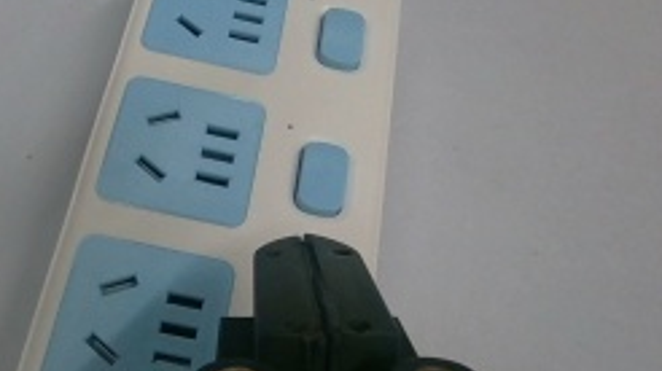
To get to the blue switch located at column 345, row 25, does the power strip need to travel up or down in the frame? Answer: up
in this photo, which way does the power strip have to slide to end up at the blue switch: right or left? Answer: right
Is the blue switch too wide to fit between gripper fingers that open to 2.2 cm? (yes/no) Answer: no
